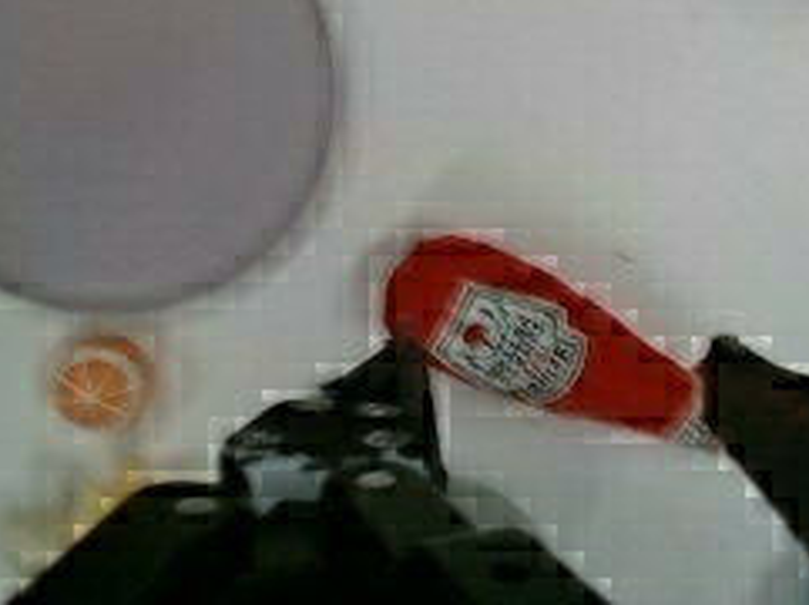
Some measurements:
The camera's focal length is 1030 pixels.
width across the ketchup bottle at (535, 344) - 7 centimetres
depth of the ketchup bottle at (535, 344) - 54 centimetres
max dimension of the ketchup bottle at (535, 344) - 18 centimetres
